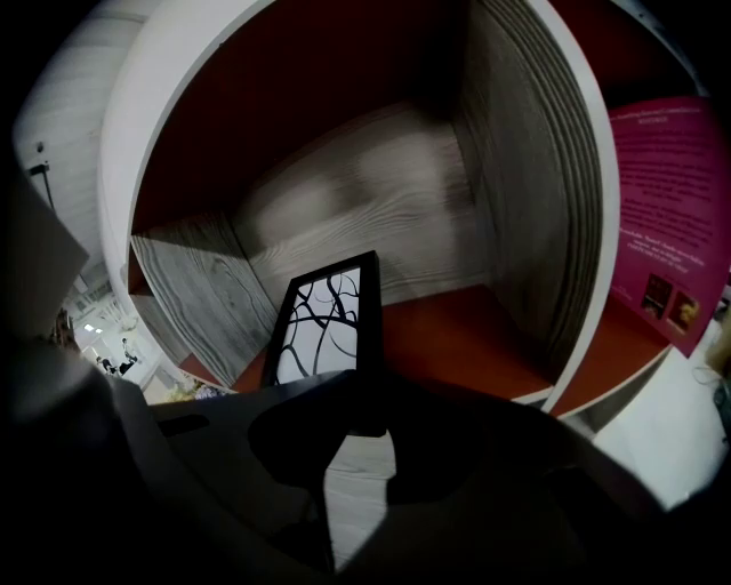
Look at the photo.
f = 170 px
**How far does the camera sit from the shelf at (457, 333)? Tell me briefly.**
Around 0.130 m.

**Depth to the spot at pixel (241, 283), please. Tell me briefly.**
Estimated at 0.202 m.

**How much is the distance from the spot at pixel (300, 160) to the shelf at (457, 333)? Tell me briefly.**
Around 0.216 m, point to point.

